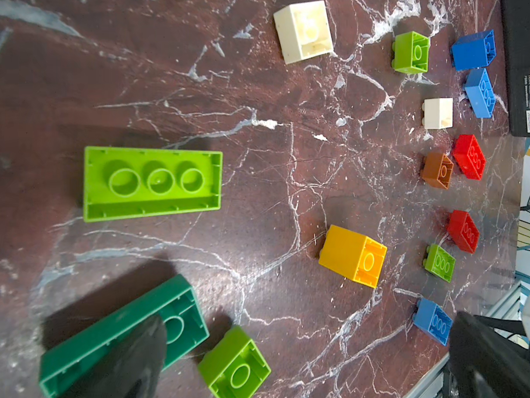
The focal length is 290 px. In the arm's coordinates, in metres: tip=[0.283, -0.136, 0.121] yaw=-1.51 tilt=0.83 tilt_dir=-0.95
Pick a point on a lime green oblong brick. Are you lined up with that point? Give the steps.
Lime green oblong brick: at (235, 369)
Going straight down, the gripper lands at: (187, 242)
Error right in the picture ≈ 0.020 m
Error up in the picture ≈ -0.074 m
Picture right, in the arm's axes = (cos(yaw), sin(yaw)) = (cos(-1.51), sin(-1.51)) = (0.061, -0.998)
Picture up, in the arm's axes = (-sin(yaw), cos(yaw)) = (0.998, 0.061)
Move = error right * picture right + error up * picture up = 0.020 * (0.061, -0.998) + (-0.074) * (0.998, 0.061) = (-0.073, -0.024) m
New position = tip + move = (0.283, -0.136) + (-0.073, -0.024) = (0.210, -0.160) m
Distance to move = sqrt((-0.073)^2 + (-0.024)^2) = 0.077 m
Lined up (within 0.02 m)? 0.077 >= 0.02, so no
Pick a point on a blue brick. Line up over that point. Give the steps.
Blue brick: at (473, 49)
Going straight down, the gripper lands at: (187, 242)
Error right in the picture ≈ 0.338 m
Error up in the picture ≈ 0.161 m
Picture right, in the arm's axes = (cos(yaw), sin(yaw)) = (cos(-1.51), sin(-1.51)) = (0.061, -0.998)
Picture up, in the arm's axes = (-sin(yaw), cos(yaw)) = (0.998, 0.061)
Move = error right * picture right + error up * picture up = 0.338 * (0.061, -0.998) + 0.161 * (0.998, 0.061) = (0.181, -0.328) m
New position = tip + move = (0.283, -0.136) + (0.181, -0.328) = (0.464, -0.464) m
Distance to move = sqrt(0.181^2 + (-0.328)^2) = 0.375 m
Lined up before moving (within 0.02 m)? 0.375 >= 0.02, so no
